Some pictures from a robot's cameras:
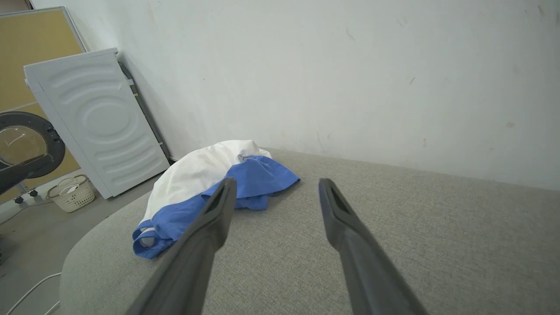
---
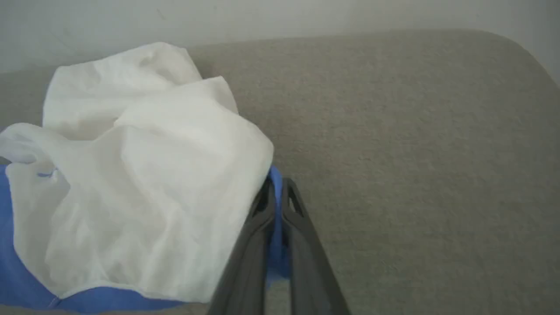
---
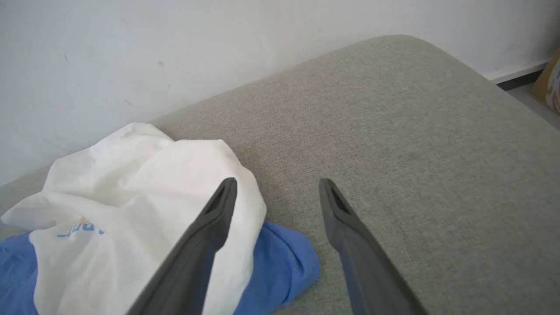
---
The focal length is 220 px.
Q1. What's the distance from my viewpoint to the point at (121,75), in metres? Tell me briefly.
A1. Looks like 0.432 m.

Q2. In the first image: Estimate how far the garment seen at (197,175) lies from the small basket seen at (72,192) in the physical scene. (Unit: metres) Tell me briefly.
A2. Best guess: 1.532 m.

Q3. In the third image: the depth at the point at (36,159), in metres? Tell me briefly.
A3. Roughly 0.566 m from the viewpoint.

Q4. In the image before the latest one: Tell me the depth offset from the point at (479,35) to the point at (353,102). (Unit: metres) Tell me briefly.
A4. Approximately -0.058 m.

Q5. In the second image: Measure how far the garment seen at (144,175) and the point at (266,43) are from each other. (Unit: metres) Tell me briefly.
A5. Around 0.244 m, point to point.

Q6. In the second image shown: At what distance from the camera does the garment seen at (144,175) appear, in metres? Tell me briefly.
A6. About 0.144 m from the camera.

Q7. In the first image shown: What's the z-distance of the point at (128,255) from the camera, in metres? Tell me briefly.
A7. Roughly 0.313 m from the viewpoint.

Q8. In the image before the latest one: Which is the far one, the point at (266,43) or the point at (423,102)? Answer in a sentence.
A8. The more distant is the point at (266,43).

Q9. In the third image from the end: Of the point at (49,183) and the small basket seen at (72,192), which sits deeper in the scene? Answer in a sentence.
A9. The point at (49,183) is further away.

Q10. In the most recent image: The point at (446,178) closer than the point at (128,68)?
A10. yes

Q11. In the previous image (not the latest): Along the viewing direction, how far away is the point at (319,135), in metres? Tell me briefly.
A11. Looks like 0.199 m.

